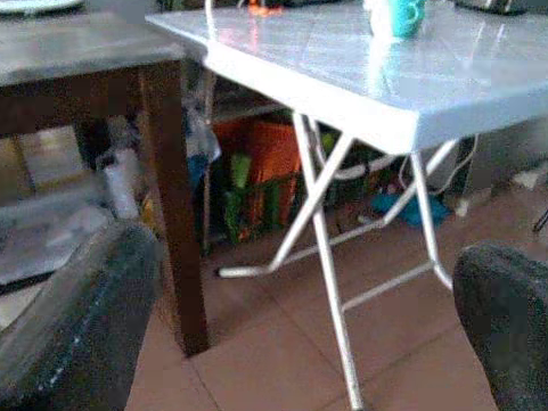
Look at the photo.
[INFO] depth reading for the spot at (83, 230): 105 cm.
[INFO] depth reading for the spot at (107, 373): 7 cm.
[INFO] depth reading for the spot at (194, 104): 116 cm.
[INFO] depth reading for the spot at (103, 230): 9 cm.
[INFO] depth reading for the spot at (315, 137): 95 cm.
[INFO] depth reading for the spot at (345, 76): 55 cm.
